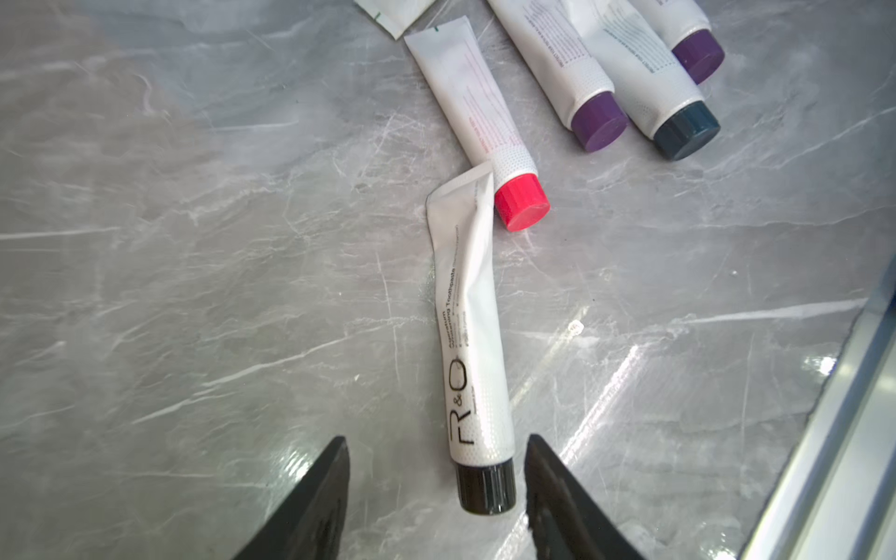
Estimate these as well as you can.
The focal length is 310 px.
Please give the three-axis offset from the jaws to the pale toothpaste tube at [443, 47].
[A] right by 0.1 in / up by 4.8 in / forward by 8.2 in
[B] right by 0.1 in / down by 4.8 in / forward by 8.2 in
A
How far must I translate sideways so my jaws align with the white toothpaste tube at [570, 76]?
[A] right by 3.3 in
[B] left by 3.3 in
A
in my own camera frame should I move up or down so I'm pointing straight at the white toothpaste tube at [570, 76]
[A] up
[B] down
A
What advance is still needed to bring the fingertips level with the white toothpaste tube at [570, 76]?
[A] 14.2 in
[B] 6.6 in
B
